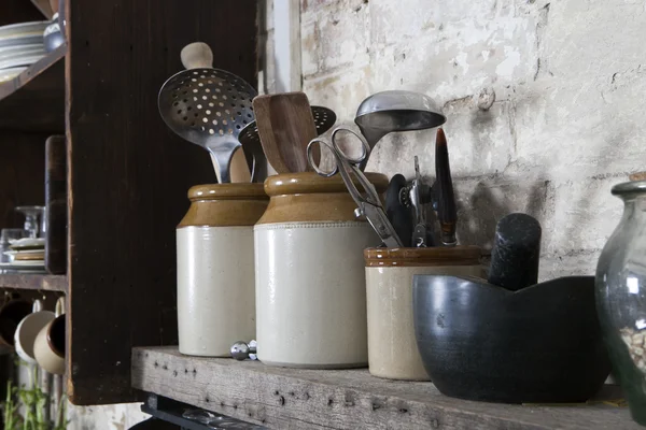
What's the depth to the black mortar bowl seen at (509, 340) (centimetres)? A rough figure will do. The black mortar bowl seen at (509, 340) sits about 124 cm away.
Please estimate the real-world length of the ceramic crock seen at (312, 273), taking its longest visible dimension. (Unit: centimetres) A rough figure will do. close to 23 cm
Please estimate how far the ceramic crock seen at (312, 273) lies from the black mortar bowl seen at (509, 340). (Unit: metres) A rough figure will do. Looks like 0.32 m.
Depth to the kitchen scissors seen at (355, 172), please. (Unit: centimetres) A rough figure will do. The kitchen scissors seen at (355, 172) sits about 144 cm away.
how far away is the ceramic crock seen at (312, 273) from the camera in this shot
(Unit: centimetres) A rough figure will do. Maybe 149 cm.
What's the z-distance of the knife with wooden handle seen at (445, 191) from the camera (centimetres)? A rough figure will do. Roughly 142 cm.
